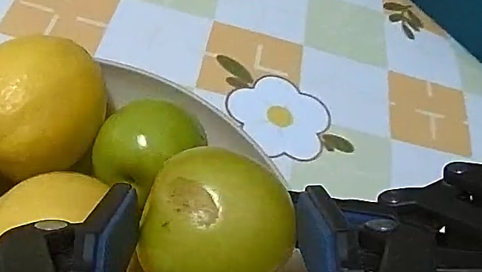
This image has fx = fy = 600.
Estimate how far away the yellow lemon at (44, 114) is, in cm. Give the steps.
True span ~ 5.5 cm
Endpoints: (0, 44), (75, 162)
Apparent span = sqrt((75 - 0)**2 + (162 - 44)**2) = 140 px
Depth = focal length * true span / apparent span = 600 * 5.5 / 140 = 23.6 cm
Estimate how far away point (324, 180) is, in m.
0.291
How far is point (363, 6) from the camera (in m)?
0.407
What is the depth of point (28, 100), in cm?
21.5
